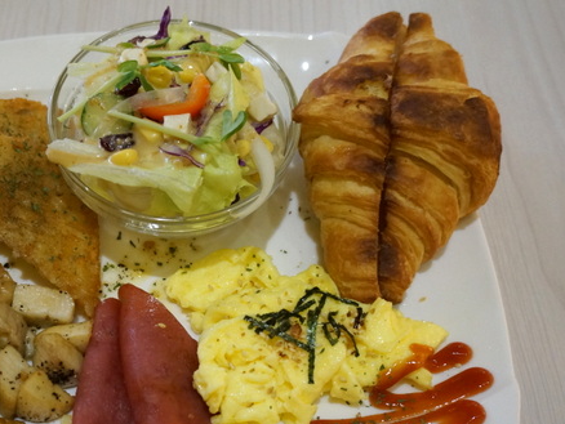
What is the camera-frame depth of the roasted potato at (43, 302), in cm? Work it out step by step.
Opposite edges: (12, 299), (75, 312)
Real size across the line of sight ≈ 2.8 cm
Size in the image = √((75 − 12)² + (312 − 299)²) = 64 px
Focal length ≈ 760 px
Distance = focal length × real size / size in the image = 760 × 2.8 / 64 = 33.2 cm
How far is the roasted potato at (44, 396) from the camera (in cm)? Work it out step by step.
Opposite edges: (16, 397), (73, 397)
Real size across the line of sight ≈ 2.4 cm
Size in the image = 73 − 16 = 57 px
Distance = focal length × real size / size in the image = 760 × 2.4 / 57 = 32.0 cm
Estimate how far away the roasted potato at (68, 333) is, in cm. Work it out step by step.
Opposite edges: (43, 330), (85, 350)
Real size across the line of sight ≈ 2.0 cm
Size in the image = √((85 − 43)² + (350 − 330)²) = 47 px
Distance = focal length × real size / size in the image = 760 × 2.0 / 47 = 32.3 cm
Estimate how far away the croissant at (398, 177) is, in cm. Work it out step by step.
Opposite edges: (396, 12), (396, 304)
Real size across the line of sight ≈ 13.5 cm
Size in the image = 304 − 12 = 292 px
Distance = focal length × real size / size in the image = 760 × 13.5 / 292 = 35.1 cm
